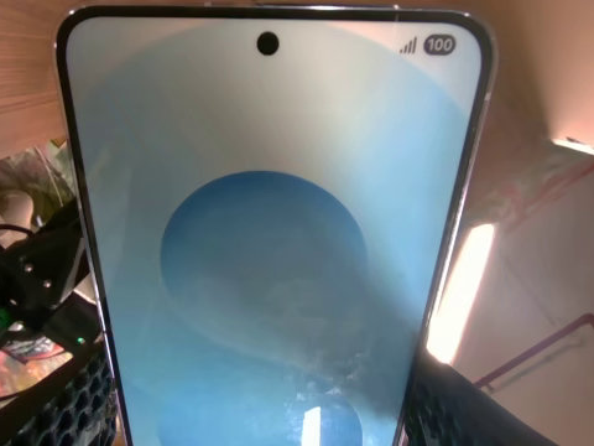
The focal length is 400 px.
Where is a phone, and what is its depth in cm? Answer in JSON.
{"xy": [272, 123], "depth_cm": 6.8}
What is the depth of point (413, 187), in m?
0.072
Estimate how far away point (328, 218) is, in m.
0.075
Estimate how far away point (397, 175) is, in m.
0.071
